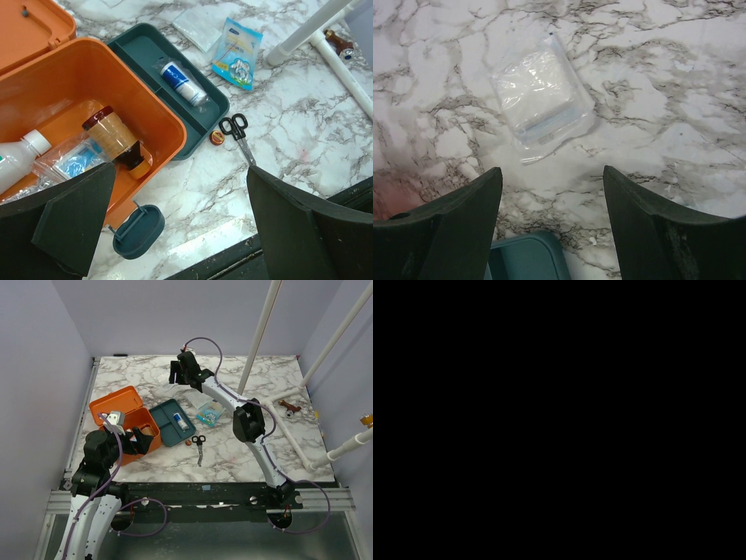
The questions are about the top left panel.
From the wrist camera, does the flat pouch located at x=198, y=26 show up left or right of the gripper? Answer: Right.
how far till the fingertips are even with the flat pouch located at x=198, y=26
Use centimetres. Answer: 40.1 centimetres.
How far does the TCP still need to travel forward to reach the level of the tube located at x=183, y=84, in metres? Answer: 0.238 metres.
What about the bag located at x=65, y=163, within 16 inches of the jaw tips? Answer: Yes.
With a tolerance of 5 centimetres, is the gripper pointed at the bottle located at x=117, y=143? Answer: No.
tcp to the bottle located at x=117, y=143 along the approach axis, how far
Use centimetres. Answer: 10.0 centimetres.
